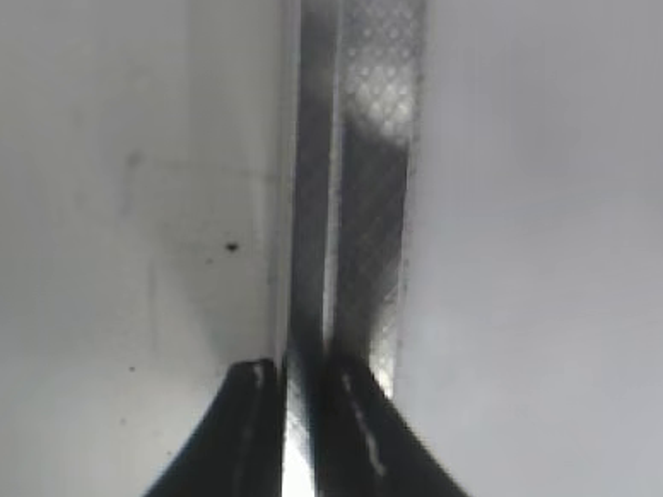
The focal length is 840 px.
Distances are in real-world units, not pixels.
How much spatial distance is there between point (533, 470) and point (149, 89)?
3.19 inches

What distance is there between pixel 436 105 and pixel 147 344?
0.05 meters

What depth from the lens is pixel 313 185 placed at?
108 millimetres

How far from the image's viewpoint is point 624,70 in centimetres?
11.1

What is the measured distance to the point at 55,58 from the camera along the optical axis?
102mm

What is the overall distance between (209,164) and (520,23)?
0.143ft

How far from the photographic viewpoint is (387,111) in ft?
0.35

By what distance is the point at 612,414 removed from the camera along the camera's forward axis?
0.13m

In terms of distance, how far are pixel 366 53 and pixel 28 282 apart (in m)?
0.05

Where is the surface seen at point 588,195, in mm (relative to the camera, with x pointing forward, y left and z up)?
(117, -35, 7)

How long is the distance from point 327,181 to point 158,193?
0.89 inches

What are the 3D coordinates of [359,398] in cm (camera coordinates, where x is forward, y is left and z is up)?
(10.4, -0.3, -1.8)

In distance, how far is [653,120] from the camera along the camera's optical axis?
114mm

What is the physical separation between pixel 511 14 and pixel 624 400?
0.06m

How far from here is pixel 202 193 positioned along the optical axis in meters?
0.11

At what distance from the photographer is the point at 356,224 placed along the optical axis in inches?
4.36

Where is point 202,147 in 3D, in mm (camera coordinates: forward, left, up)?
(108, 17, 13)

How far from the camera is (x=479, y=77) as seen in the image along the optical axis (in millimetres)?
109
